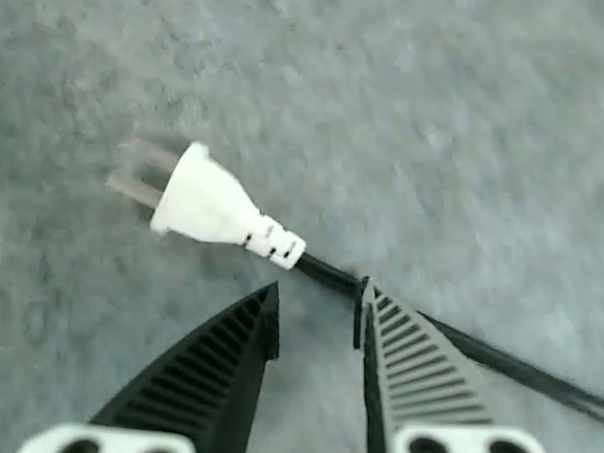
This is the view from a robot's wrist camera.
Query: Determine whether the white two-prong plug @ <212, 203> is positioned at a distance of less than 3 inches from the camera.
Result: No.
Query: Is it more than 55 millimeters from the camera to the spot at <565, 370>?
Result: Yes.
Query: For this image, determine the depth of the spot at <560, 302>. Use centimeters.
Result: That's 11.6 centimeters.
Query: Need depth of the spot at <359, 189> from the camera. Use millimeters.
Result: Maybe 124 millimeters.
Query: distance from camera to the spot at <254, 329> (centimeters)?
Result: Maybe 10.9 centimeters.
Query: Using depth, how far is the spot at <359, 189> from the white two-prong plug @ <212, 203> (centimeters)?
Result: The distance is about 3.8 centimeters.
